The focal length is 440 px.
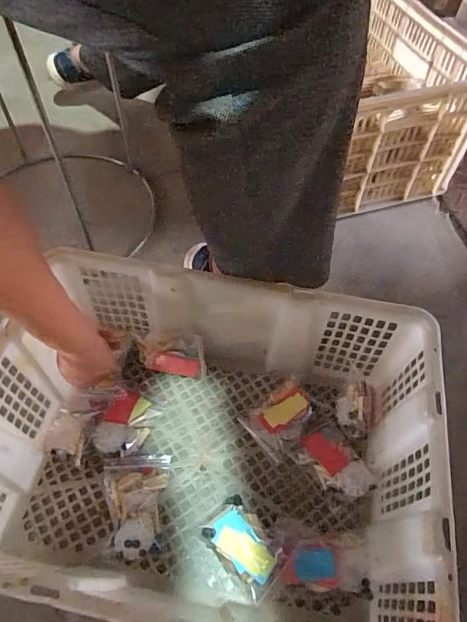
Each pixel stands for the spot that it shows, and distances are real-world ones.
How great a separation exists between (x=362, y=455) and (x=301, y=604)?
18.5cm

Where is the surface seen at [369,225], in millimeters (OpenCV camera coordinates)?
(252, -159, 807)

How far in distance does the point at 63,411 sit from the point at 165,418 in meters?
0.132

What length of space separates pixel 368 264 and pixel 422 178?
0.210 metres

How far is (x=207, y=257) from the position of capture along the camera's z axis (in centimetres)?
60.8

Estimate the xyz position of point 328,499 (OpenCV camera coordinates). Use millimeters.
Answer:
(115, 228, 528)

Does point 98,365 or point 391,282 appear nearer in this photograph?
point 98,365

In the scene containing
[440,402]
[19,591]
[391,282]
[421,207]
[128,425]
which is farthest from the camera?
[421,207]

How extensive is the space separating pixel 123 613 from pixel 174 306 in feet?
1.106

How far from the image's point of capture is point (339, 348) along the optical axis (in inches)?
22.82

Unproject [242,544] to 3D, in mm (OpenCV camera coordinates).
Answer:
(10, 258, 481)

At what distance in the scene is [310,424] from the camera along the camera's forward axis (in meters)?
0.583

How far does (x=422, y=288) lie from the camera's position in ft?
2.421

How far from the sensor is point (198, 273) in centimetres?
52.7

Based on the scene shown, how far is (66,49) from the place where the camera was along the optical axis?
3.027 feet

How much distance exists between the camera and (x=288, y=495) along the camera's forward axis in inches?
21.39

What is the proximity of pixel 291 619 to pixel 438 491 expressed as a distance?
226 mm

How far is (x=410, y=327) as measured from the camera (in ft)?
1.668

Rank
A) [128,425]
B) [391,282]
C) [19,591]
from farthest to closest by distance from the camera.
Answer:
[391,282] → [128,425] → [19,591]

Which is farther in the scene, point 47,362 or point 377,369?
point 377,369

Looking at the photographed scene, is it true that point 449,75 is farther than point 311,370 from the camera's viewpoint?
Yes

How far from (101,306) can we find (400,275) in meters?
0.496

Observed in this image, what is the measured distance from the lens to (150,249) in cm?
77.9
